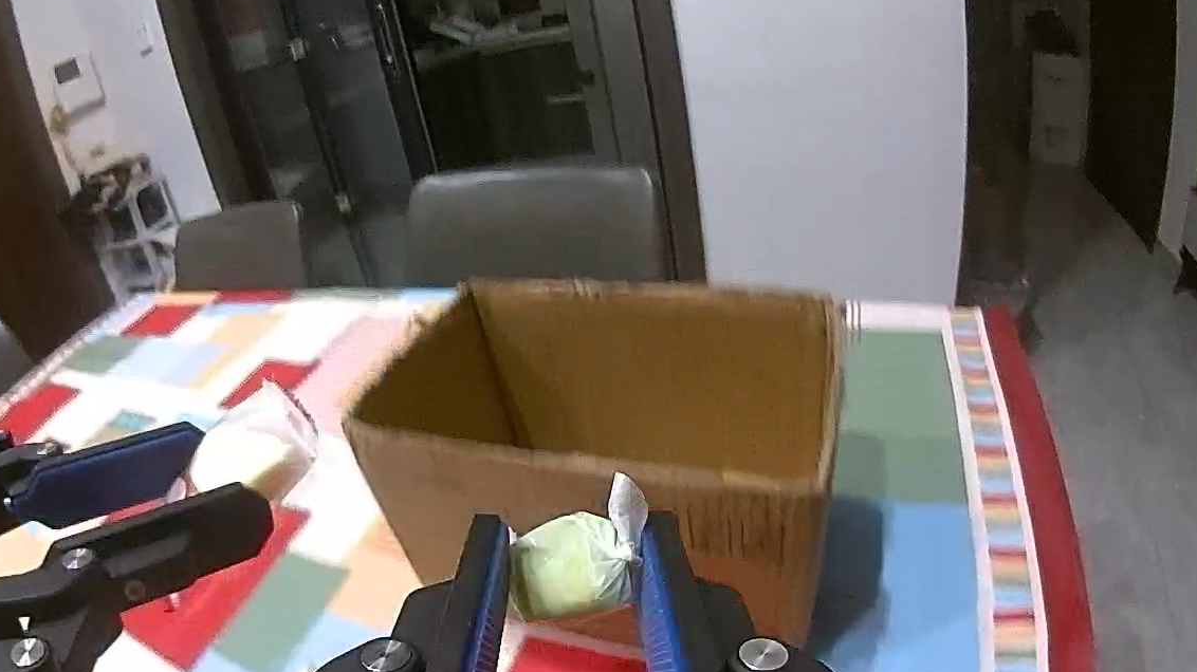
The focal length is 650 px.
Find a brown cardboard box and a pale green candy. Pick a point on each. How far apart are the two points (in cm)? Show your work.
Brown cardboard box: pixel (535, 393), depth ≈ 45.6 cm
Pale green candy: pixel (570, 564), depth ≈ 12.1 cm
Gap across the image ≈ 2.9 cm
Depth gap = 45.6 - 12.1 = 33.5 cm
Straight-line distance = √(gap across the image² + depth gap²) = √(2.9² + 33.5²) = 33.6 cm
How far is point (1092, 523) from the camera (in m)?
1.041
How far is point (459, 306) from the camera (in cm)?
41.4
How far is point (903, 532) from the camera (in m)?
0.370
